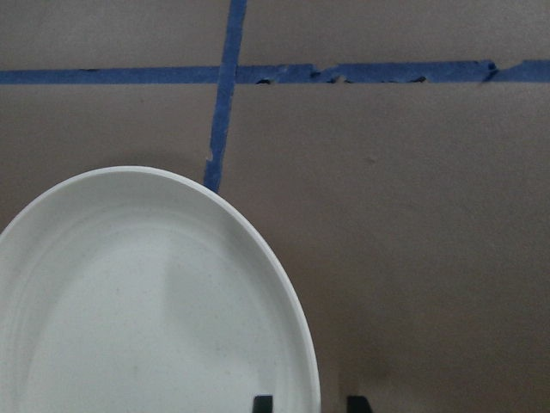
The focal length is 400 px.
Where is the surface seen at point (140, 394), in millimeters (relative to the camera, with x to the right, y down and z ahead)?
(-68, 95, 199)

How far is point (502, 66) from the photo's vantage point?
16.7 centimetres

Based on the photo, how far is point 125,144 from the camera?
22.5 centimetres

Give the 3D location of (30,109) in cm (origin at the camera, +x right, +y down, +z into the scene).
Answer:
(-15.7, -6.1, 25.3)

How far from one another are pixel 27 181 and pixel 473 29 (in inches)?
10.20

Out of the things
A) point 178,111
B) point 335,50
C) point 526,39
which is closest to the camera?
point 526,39

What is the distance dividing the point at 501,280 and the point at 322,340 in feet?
0.255

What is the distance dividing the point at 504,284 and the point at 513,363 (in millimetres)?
30

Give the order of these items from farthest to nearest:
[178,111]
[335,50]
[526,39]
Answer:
[178,111] > [335,50] > [526,39]

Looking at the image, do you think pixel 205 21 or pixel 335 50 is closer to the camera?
pixel 335 50

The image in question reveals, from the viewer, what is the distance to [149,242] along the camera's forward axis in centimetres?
20.8

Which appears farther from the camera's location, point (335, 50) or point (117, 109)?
point (117, 109)

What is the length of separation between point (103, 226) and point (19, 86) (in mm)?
125

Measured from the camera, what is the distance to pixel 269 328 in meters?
0.180

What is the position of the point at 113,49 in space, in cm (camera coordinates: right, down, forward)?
(-9.7, -9.3, 23.7)

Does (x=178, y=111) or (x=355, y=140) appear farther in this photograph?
(x=178, y=111)

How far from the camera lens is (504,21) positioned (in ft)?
0.554

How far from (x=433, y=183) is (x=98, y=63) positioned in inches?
7.98

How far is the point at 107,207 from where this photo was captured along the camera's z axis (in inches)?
8.25

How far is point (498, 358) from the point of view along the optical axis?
0.155m

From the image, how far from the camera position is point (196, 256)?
0.650 ft

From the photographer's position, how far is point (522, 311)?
0.507 ft

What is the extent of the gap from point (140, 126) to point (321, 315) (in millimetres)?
142
